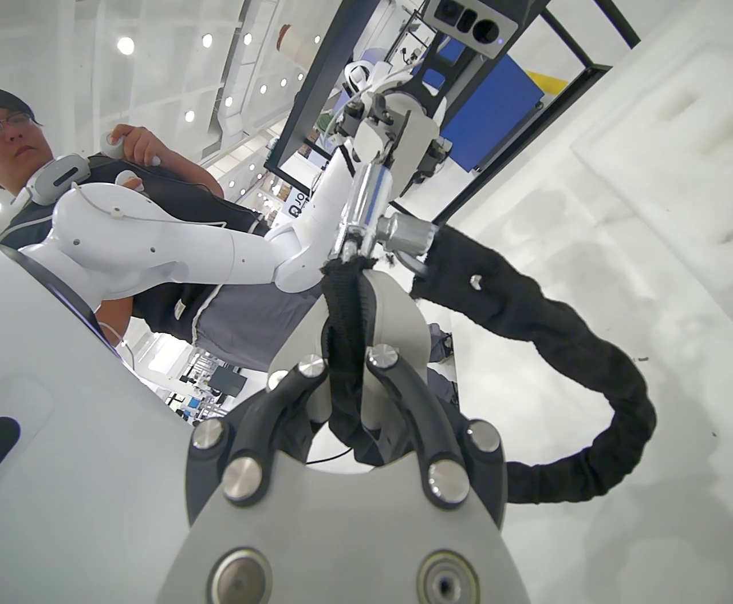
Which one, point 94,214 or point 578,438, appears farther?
point 94,214

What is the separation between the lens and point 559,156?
464mm

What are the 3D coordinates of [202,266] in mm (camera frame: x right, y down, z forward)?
(-219, -34, 377)

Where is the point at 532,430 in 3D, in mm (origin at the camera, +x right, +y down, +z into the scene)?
(187, 151, 287)

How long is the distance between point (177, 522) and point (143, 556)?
0.035 metres

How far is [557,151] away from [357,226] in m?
0.548

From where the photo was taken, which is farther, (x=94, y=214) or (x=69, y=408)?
(x=94, y=214)

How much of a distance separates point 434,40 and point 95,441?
1.406 ft

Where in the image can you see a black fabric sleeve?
(573, 350)

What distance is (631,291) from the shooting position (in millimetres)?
267

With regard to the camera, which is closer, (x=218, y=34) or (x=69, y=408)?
(x=69, y=408)

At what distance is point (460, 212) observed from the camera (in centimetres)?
69.1

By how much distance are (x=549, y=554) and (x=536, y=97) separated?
177.7cm

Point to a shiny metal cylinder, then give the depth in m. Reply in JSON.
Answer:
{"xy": [366, 194], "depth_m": 0.130}

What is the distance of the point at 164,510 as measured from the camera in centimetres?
23.4

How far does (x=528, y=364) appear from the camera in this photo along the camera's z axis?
12.97 inches

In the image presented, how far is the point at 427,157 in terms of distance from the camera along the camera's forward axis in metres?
0.209

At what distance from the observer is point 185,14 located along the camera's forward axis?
3.346m

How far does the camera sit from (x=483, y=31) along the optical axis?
7.18 inches
